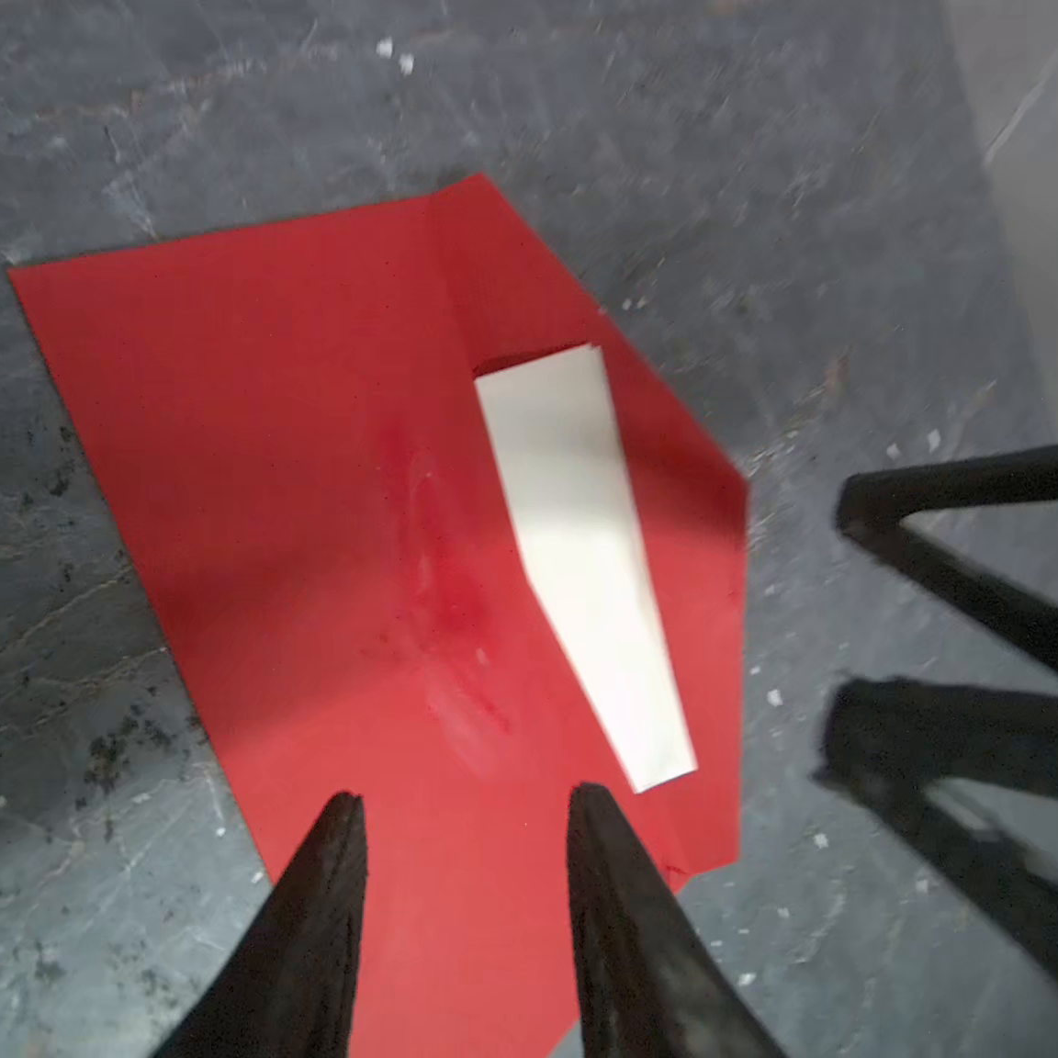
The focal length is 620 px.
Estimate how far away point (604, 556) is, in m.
0.192
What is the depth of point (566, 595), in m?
0.189
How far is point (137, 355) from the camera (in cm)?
13.9
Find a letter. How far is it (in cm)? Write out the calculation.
Position in the image: (580, 546)
Edge pixels: (536, 359), (644, 791)
Size in the image = sqrt((644 - 536)**2 + (791 - 359)**2) = 445 px
Actual size ~ 13.2 cm
Depth = focal length * actual size / size in the image = 620 * 13.2 / 445 = 18.4 cm
